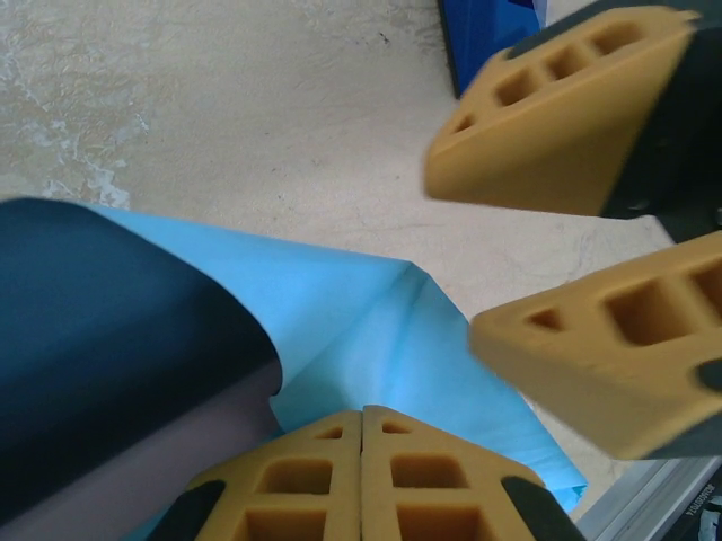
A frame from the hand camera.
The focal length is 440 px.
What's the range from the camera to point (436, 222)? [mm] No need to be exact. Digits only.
306
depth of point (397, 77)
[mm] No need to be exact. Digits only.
317
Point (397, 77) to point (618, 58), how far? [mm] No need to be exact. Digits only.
240
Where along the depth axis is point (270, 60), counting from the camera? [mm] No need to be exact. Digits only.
273
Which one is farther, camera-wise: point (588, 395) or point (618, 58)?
point (618, 58)
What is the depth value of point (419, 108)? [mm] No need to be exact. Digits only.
319
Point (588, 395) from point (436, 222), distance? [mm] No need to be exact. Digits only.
239
